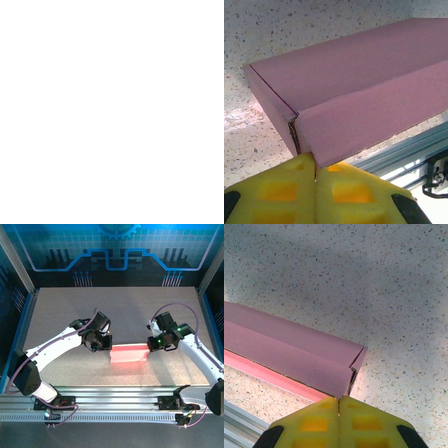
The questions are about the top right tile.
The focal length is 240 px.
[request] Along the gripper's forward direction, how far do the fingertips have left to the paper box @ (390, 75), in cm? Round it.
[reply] 4
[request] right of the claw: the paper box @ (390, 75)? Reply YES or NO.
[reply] YES
